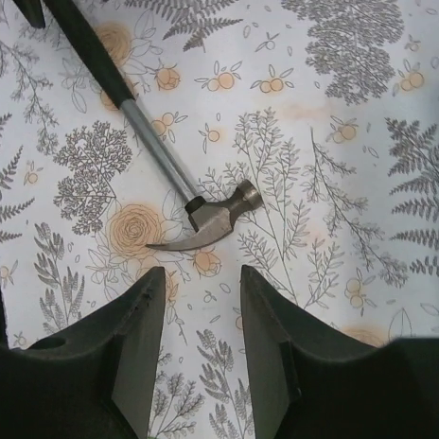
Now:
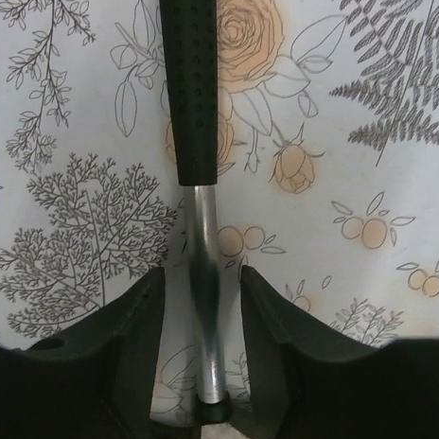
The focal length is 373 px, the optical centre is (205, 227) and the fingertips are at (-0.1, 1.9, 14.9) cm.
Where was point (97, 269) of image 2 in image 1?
[102, 179]
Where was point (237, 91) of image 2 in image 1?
[122, 64]
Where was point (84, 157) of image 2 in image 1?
[71, 132]
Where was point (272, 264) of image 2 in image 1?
[185, 124]
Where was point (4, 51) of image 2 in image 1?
[19, 112]
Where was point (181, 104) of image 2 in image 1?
[101, 76]
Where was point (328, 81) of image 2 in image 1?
[159, 35]
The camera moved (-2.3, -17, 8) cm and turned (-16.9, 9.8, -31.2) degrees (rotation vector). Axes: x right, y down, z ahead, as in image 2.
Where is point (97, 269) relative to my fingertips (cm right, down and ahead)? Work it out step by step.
Match in image 1: (102, 179)
Lens distortion: small
With the camera's turn undone = (102, 179) rotated by (16.9, -9.8, 31.2) degrees = (97, -18)
Shift in y = -18 − 269 = -287 px
Pixels from centre = -18 − 227 = -245 px
Depth = (focal length × move down − pixels from centre × move ahead) / shift = (373 × (-17) − (-245) × 8) / (-287) = (-6341 − (-1960)) / (-287) = -4381 / (-287) = 15.3 cm
Right of the camera = (x − centre x) × depth / focal length = (97 − 205) × 15.3 / 373 = -4.4 cm
Down from the camera = (y − centre y) × depth / focal length = (269 − 227) × 15.3 / 373 = 1.7 cm
Offset = (right, down, depth) − fingertips = (-4.4, 1.7, 15.3) − (-0.1, 1.9, 14.9) = (-4.3, -0.2, 0.4) cm
Between the fingers? maybe
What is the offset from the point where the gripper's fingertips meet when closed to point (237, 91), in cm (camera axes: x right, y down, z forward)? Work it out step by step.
Match in image 1: (122, 64)
Lens distortion: small
With the camera's turn undone = (122, 64) rotated by (16.9, -9.8, 31.2) degrees = (188, -143)
Shift in y = -143 − 91 = -234 px
Pixels from centre = -143 − 227 = -370 px
Depth = (focal length × move down − pixels from centre × move ahead) / shift = (373 × (-17) − (-370) × 8) / (-234) = (-6341 − (-2960)) / (-234) = -3381 / (-234) = 14.4 cm
Right of the camera = (x − centre x) × depth / focal length = (237 − 205) × 14.4 / 373 = 1.2 cm
Down from the camera = (y − centre y) × depth / focal length = (91 − 227) × 14.4 / 373 = -5.3 cm
Offset = (right, down, depth) − fingertips = (1.2, -5.3, 14.4) − (-0.1, 1.9, 14.9) = (1.3, -7.2, -0.5) cm
Between the fingers? no
